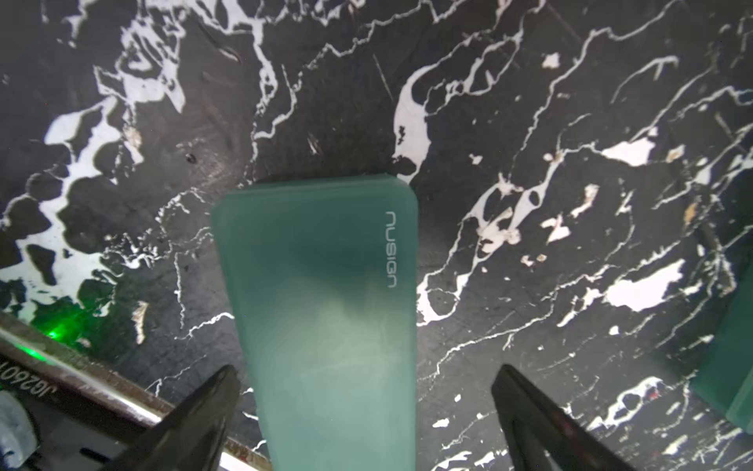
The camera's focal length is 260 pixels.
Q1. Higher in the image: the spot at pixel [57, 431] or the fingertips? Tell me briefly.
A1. In the image, the fingertips appear higher than the spot at pixel [57, 431].

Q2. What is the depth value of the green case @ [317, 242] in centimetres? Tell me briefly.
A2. Roughly 8.7 centimetres.

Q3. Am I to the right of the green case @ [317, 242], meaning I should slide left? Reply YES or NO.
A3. YES.

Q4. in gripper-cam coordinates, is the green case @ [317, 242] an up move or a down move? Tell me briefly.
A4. Shift up, then it points at the green case @ [317, 242].

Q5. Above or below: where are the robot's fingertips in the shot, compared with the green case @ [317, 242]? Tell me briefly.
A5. The robot's fingertips appear below the green case @ [317, 242] in the shot.

